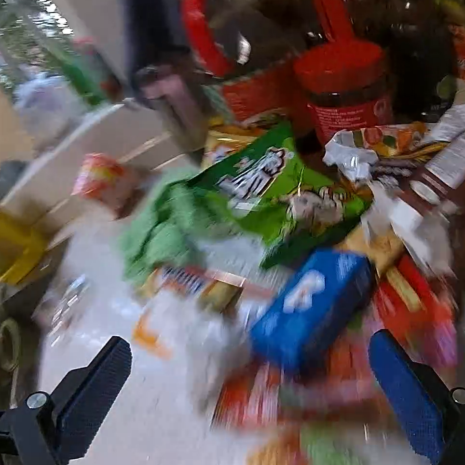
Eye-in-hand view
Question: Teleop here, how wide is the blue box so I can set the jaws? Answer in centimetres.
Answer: about 4.3 centimetres

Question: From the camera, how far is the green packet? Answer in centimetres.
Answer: about 22.5 centimetres

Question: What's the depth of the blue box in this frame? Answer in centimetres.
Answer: about 15.8 centimetres

